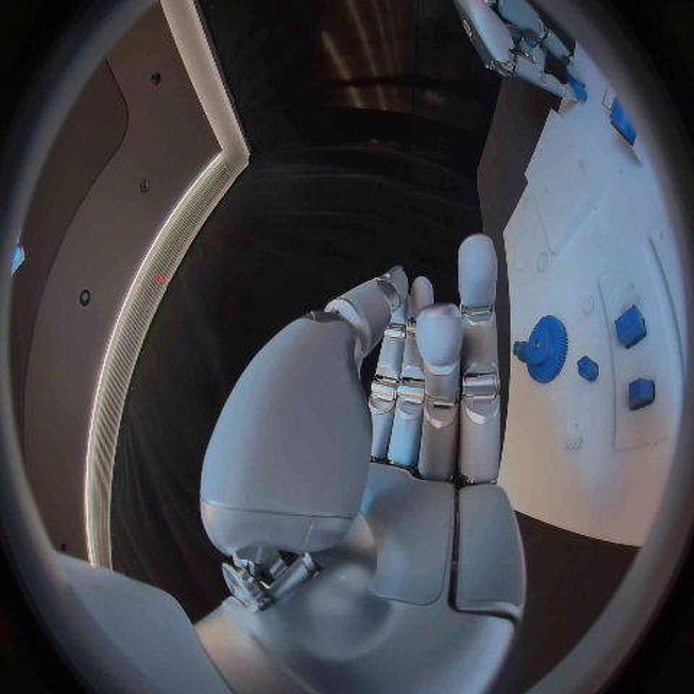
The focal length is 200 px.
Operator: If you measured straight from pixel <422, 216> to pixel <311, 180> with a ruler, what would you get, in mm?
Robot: 598
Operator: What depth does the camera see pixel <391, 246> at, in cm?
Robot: 70.5
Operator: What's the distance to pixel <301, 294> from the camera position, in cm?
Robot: 71.2
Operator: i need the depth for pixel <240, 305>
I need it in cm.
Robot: 75.2
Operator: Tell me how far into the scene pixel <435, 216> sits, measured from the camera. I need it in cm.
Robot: 71.7
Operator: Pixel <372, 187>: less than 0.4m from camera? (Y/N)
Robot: N
